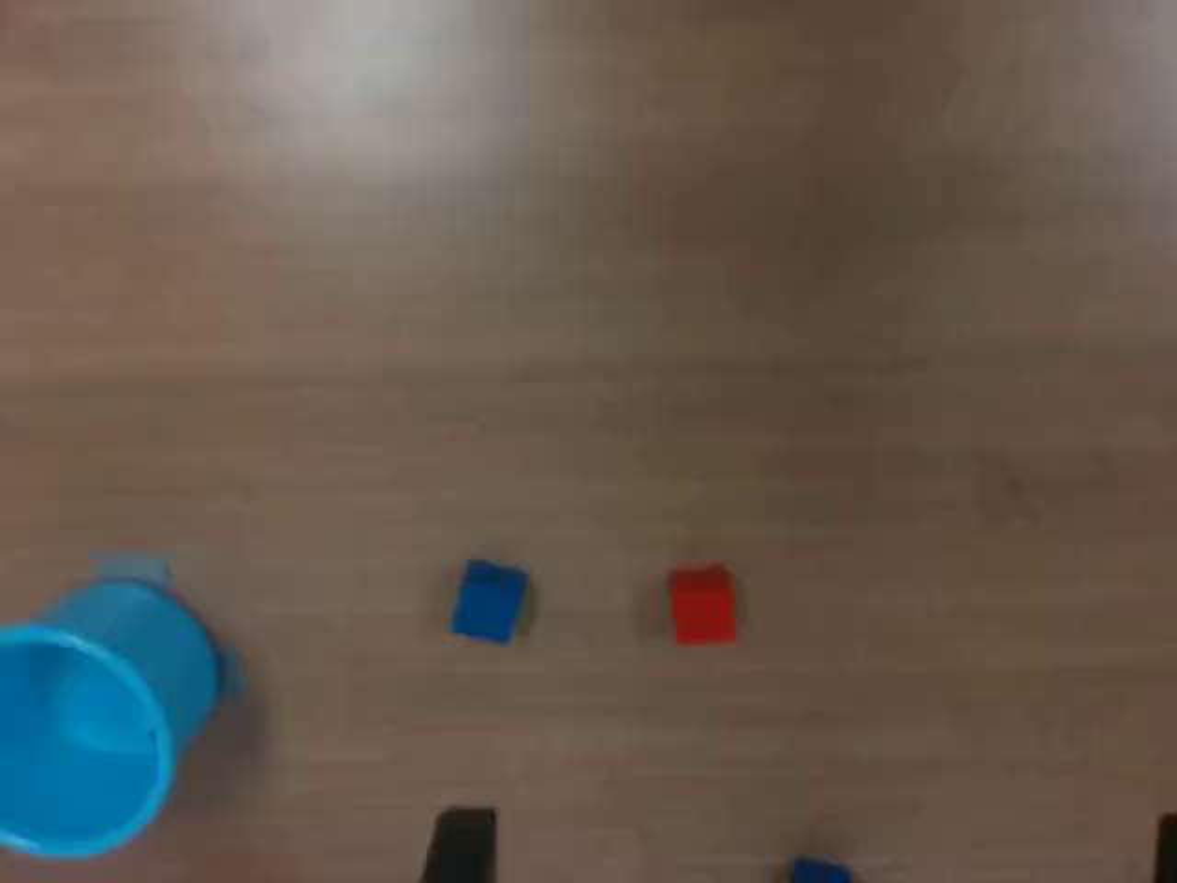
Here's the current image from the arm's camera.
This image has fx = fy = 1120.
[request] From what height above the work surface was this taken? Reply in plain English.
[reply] The camera is at 462 millimetres.
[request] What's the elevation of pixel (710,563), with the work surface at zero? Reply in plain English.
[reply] Its height is 0 millimetres.
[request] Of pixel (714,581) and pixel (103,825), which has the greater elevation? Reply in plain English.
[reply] Pixel (103,825) is higher.
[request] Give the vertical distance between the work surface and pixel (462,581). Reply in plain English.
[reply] It's 20 millimetres up.
